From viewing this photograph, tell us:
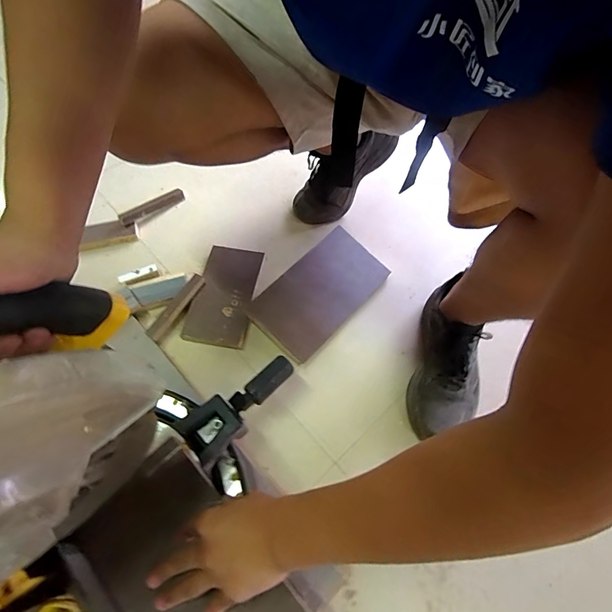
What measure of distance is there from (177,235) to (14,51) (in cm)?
53.2

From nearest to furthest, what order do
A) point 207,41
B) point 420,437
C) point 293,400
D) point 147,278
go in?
point 207,41, point 420,437, point 293,400, point 147,278

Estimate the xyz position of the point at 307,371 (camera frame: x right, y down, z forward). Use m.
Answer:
(0.002, 0.114, 0.678)

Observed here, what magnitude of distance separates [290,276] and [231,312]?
0.13 metres

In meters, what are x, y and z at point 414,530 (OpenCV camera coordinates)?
(0.073, 0.150, 0.260)

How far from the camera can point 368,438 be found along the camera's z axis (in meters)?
0.62

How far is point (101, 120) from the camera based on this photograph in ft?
1.03

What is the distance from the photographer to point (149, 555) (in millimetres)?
450

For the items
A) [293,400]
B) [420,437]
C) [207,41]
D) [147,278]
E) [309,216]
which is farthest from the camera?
[309,216]

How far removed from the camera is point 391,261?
2.582ft

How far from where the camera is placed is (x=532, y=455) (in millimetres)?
199

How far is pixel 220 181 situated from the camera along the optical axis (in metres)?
0.88

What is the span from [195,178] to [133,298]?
1.102ft

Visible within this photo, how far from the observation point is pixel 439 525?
245 millimetres

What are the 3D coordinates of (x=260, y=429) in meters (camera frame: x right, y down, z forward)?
(-0.071, 0.195, 0.613)

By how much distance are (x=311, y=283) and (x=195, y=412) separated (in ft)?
1.02

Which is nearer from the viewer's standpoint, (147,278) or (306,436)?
(306,436)

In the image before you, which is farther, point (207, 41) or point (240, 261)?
point (240, 261)

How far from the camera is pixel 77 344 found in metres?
0.34

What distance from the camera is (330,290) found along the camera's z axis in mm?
720

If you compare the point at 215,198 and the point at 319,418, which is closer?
the point at 319,418

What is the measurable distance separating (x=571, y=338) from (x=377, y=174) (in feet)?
2.30

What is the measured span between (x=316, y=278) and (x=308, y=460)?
31.8cm
